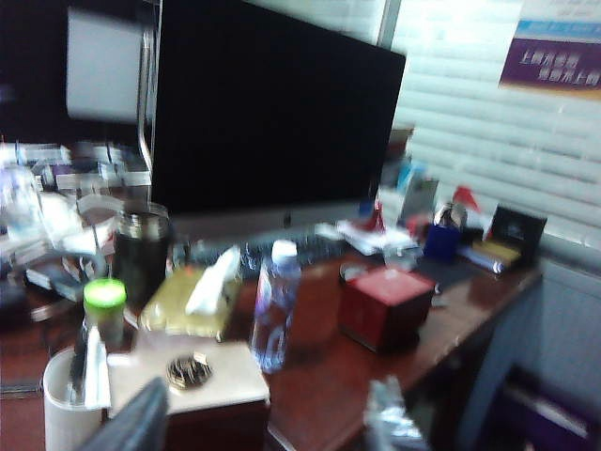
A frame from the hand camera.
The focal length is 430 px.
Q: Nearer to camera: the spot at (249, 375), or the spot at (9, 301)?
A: The spot at (249, 375)
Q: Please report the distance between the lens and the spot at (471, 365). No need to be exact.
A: About 1.32 m
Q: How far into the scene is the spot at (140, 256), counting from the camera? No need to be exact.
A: About 0.67 m
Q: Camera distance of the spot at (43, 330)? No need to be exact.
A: About 0.61 m
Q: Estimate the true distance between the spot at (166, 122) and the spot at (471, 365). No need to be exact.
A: About 1.14 m
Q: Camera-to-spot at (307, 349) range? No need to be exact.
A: About 0.68 m
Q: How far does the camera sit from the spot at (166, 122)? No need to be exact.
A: About 0.69 m
